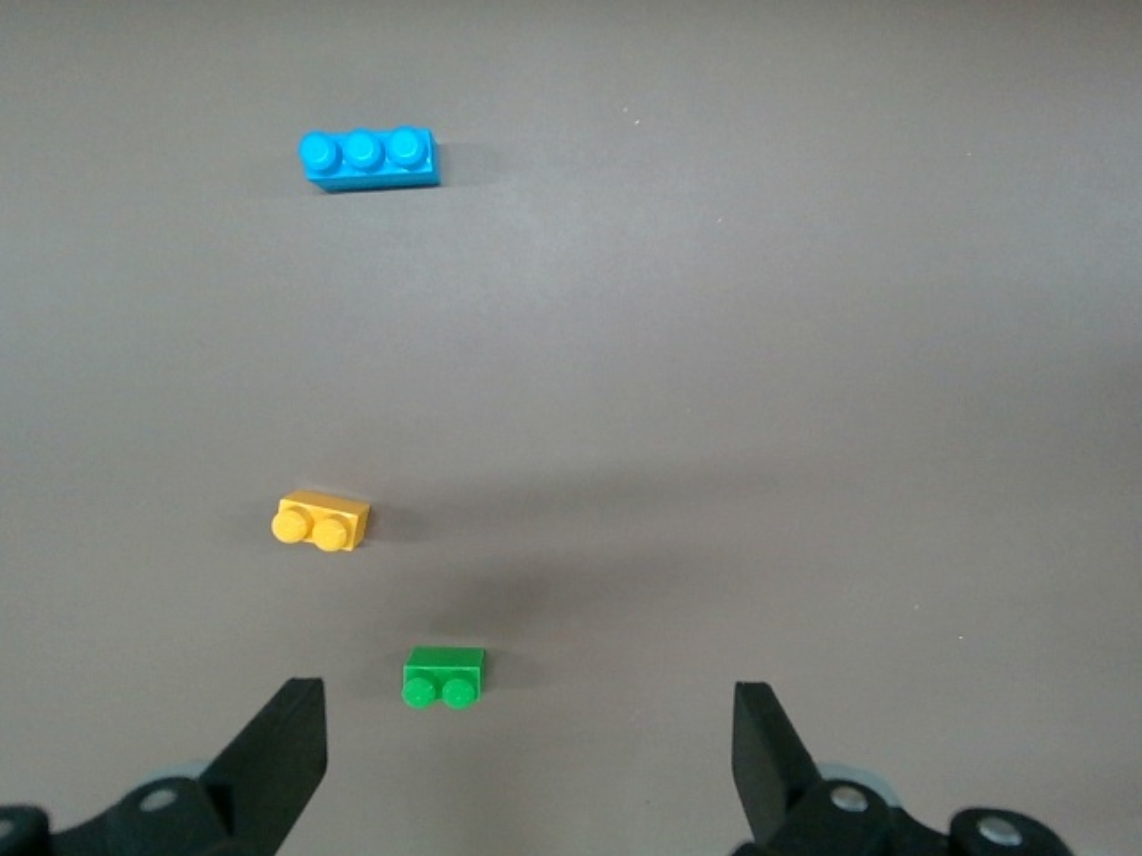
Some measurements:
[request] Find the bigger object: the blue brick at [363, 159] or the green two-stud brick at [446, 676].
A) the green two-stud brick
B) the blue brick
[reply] B
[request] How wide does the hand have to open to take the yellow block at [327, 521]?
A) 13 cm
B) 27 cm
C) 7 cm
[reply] C
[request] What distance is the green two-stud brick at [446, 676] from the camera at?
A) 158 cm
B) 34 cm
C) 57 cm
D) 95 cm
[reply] C
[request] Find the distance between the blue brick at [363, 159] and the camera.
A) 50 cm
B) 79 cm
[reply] A
